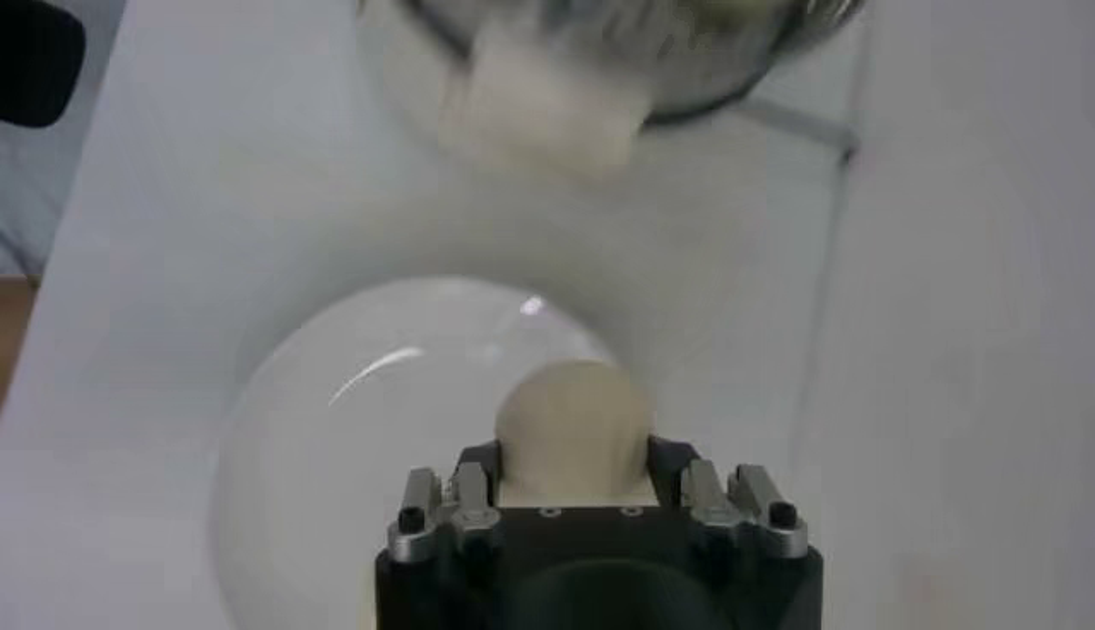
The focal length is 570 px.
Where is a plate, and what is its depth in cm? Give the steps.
Pixel: (373, 394)
Opposite edges: (220, 586), (508, 288)
Span in the image = sqrt((508 - 220)**2 + (586 - 288)**2) = 414 px
Physical span ~ 27.6 cm
Distance from the camera = focal length * physical span / span in the image = 570 * 27.6 / 414 = 38.0 cm
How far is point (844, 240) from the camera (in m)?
0.54
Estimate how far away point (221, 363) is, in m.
0.38
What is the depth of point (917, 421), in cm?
55.5
